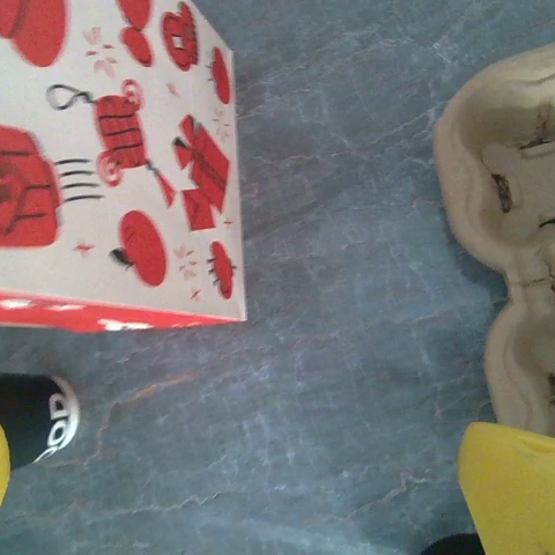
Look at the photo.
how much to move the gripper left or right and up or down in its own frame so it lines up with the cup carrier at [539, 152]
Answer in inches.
Right: 6.5 inches; up: 1.0 inches
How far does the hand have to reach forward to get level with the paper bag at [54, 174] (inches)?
~4.3 inches
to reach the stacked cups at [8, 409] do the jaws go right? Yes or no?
No
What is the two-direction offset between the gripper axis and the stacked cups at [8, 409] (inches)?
Left: 6.0 inches; down: 5.7 inches
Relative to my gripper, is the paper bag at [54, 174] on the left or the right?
Left
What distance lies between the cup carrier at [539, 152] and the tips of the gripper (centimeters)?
~24.5 centimeters
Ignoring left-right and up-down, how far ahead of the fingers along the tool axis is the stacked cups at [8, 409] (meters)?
~0.166 meters
